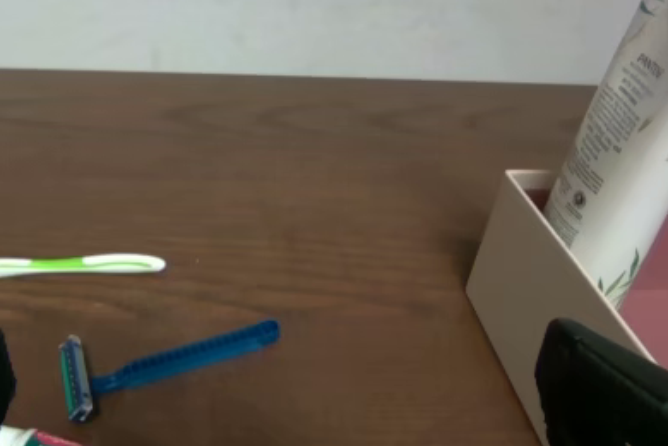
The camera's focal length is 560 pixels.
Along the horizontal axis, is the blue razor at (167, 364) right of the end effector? Nope.
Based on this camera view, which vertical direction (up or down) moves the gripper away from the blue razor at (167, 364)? Up.
